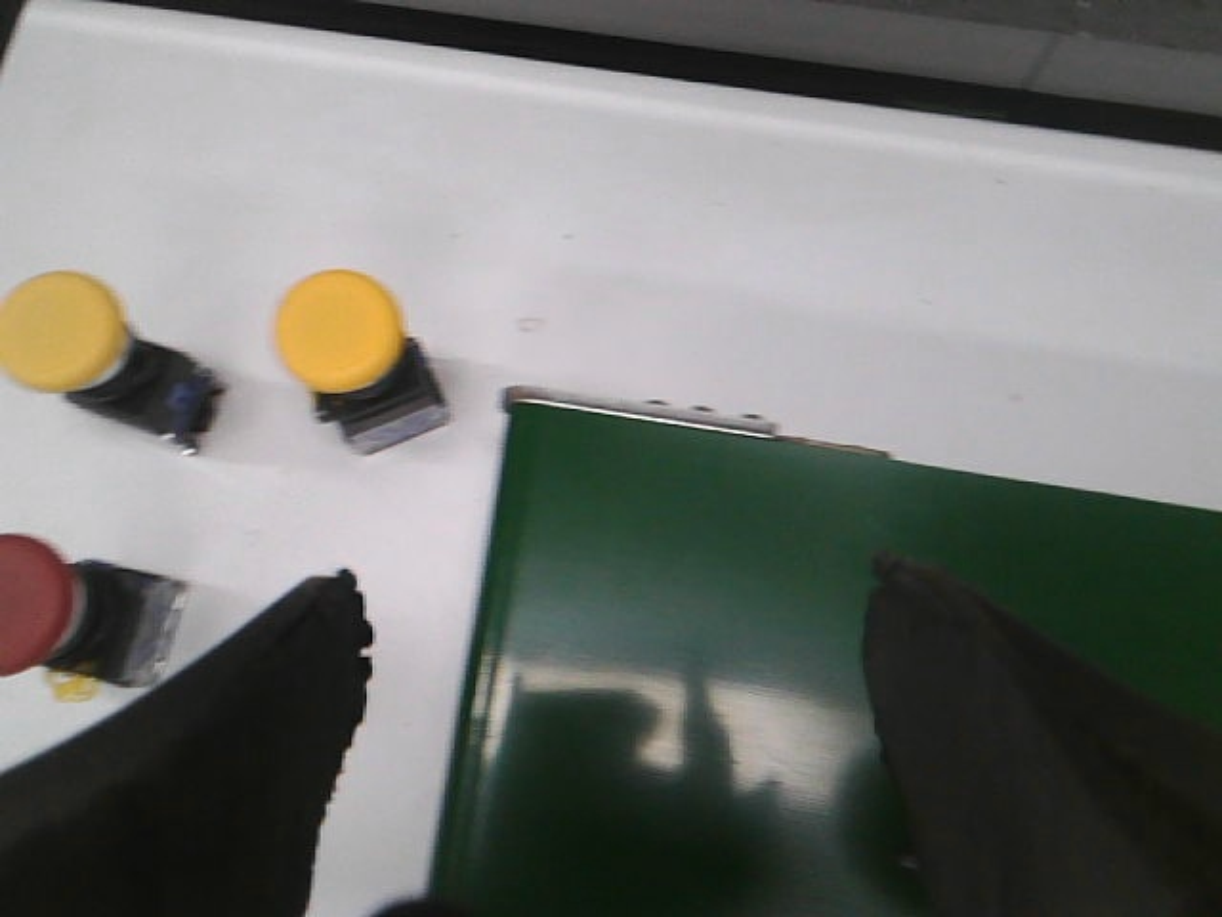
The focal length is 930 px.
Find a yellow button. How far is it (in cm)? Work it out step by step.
Pixel: (65, 335)
Opposite edges: (64, 272), (64, 390)
Span in the image = 390 - 272 = 118 px
True span ~ 3.6 cm
Distance = focal length * true span / span in the image = 930 * 3.6 / 118 = 28.4 cm
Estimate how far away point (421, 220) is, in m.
0.368
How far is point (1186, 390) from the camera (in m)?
0.347
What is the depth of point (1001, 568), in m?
0.260
